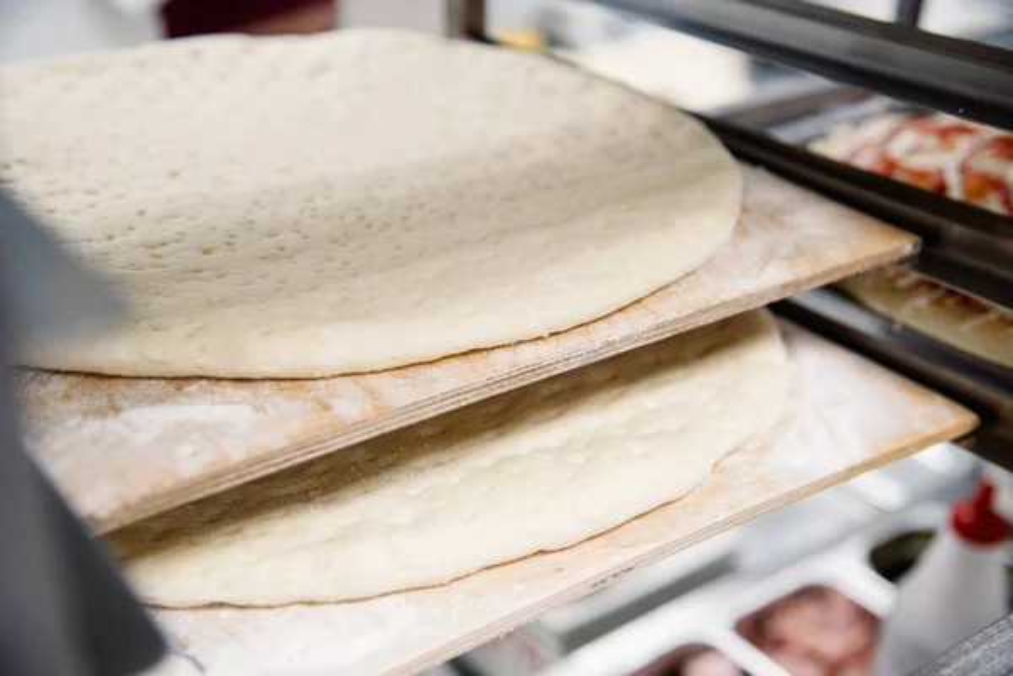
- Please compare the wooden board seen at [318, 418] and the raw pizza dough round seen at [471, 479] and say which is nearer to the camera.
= wooden board
